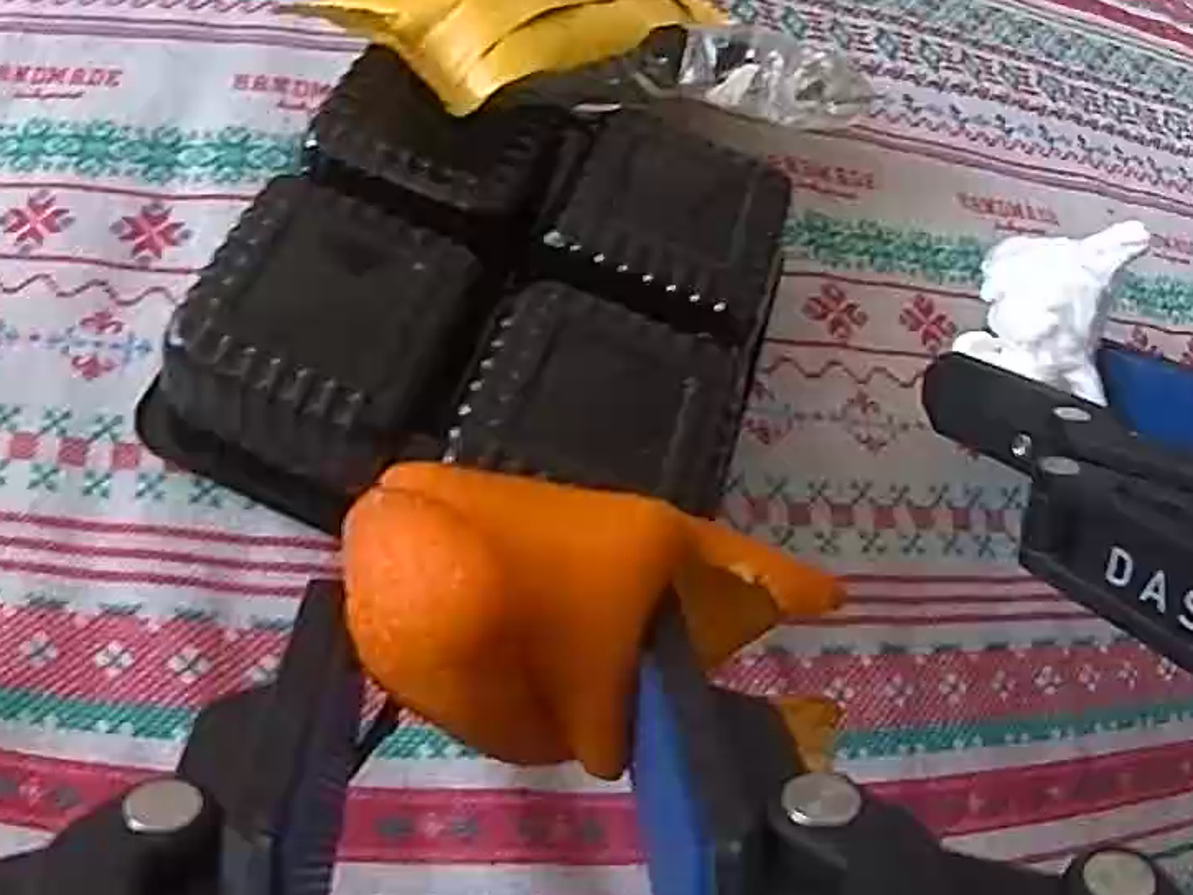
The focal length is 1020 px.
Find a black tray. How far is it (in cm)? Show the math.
Position in the image: (526, 285)
Edges: (218, 252), (747, 390)
Size in pixels = √((747 − 218)² + (390 − 252)²) = 547 px
Real size ≈ 10.0 cm
Distance from the camera = focal length × real size ÷ size in pixels = 1020 × 10.0 ÷ 547 = 18.6 cm
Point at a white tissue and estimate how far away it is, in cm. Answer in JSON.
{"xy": [1047, 285], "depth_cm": 20.5}
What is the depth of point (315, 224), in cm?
18.5
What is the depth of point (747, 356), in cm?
19.1
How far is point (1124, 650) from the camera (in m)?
0.208
